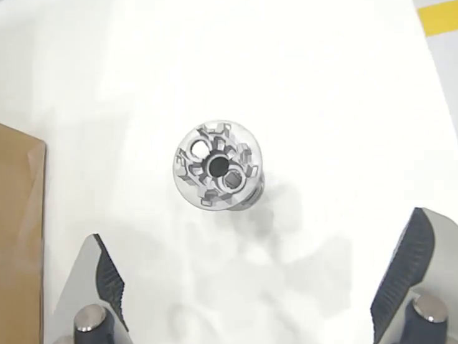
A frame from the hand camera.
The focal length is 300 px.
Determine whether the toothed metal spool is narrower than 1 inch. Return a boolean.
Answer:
False
